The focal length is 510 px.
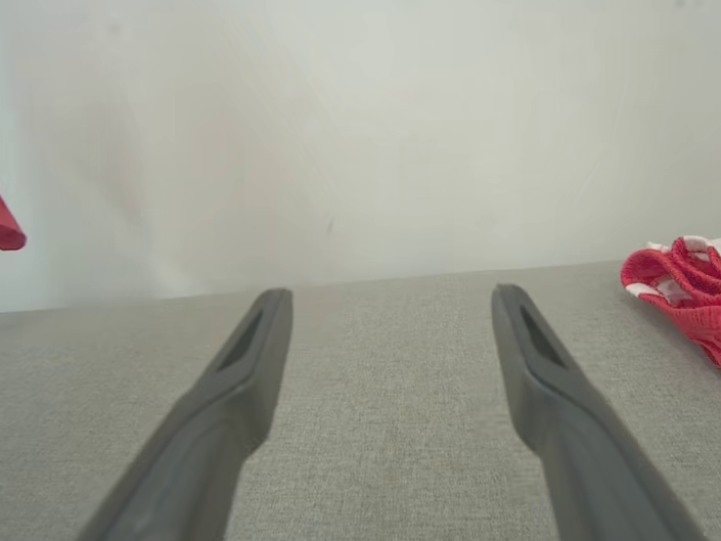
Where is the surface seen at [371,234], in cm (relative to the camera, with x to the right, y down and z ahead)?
(1.5, -4.3, 61.0)

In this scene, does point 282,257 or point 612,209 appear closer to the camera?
point 612,209

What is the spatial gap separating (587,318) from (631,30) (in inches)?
13.64

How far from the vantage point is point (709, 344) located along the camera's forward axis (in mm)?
258

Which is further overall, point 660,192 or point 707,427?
point 660,192

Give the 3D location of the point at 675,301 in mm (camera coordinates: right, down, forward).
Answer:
(206, 20, 307)

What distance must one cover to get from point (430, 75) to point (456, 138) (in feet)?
0.236

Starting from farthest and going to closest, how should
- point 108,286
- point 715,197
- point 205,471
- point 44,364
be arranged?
point 108,286 > point 715,197 > point 44,364 > point 205,471

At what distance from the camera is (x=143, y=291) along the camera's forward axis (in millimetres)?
683

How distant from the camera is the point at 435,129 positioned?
55.5 centimetres

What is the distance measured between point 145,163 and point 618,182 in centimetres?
54.7

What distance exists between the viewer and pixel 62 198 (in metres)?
0.649

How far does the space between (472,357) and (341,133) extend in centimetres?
35.3

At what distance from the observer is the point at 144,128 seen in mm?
600

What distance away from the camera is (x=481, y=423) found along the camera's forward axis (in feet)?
0.801

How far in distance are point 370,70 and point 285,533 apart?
0.469 meters

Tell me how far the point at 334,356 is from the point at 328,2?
1.270 ft

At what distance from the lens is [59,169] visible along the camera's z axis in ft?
2.079

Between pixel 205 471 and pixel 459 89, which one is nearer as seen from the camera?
pixel 205 471

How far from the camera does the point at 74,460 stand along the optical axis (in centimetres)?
25.9

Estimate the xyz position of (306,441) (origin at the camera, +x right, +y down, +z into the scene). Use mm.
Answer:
(-27, 85, 250)

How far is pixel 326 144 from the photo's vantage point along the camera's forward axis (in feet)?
1.898

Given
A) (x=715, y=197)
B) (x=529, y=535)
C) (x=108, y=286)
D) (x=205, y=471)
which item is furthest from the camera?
(x=108, y=286)
